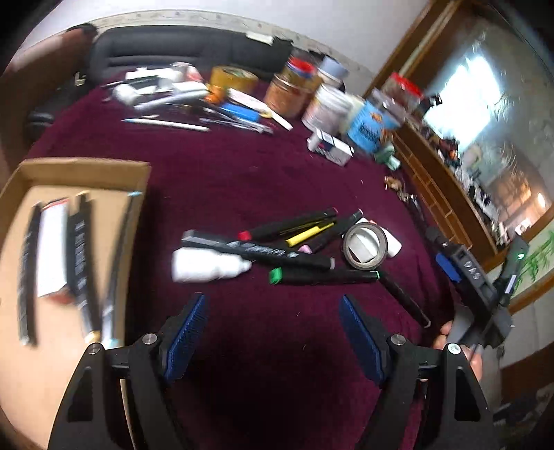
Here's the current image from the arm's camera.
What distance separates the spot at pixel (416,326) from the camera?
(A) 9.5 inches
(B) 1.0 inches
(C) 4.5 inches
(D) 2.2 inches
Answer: A
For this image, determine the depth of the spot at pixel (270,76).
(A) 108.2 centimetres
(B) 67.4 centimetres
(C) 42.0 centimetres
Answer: A
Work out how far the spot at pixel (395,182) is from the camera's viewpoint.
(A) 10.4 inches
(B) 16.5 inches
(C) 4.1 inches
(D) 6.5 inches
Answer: B
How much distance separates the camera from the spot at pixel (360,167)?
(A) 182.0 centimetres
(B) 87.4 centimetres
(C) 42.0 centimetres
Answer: C
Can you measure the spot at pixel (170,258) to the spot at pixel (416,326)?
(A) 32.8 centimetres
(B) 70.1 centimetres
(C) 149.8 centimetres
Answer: A
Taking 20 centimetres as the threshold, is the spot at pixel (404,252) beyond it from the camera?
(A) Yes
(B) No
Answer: A
